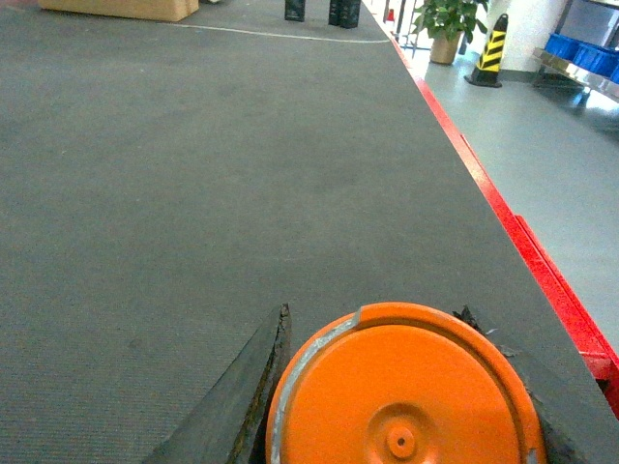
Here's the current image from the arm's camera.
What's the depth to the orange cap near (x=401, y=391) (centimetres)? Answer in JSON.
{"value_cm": 6}
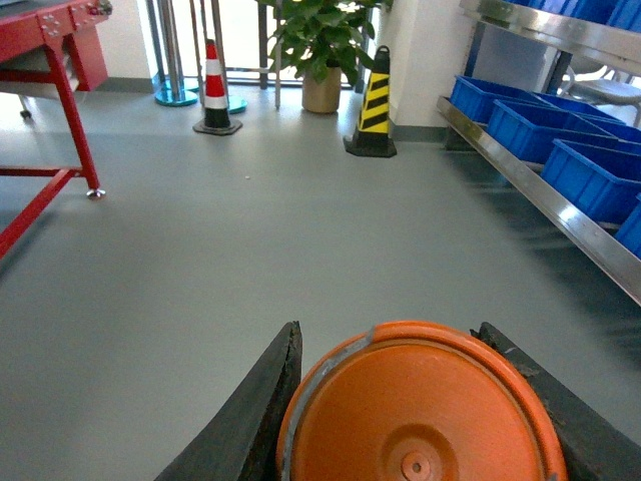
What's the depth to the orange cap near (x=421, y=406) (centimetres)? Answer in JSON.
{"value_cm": 6}
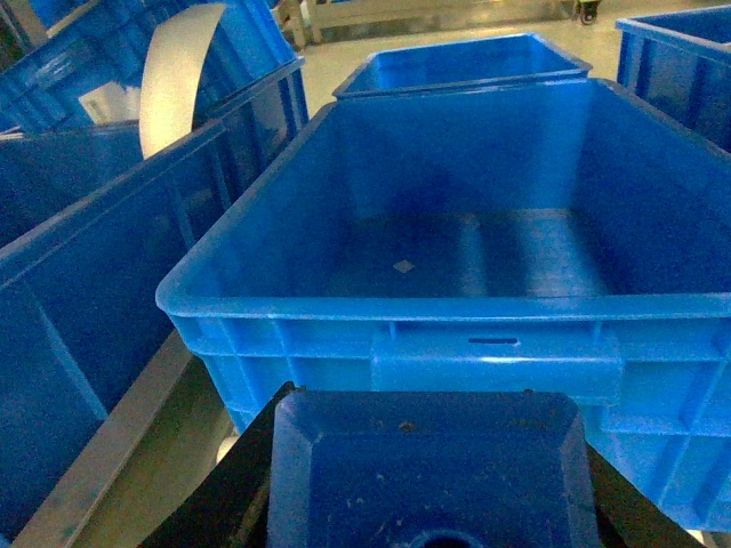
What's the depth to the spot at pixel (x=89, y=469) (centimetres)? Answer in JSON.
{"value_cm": 32}
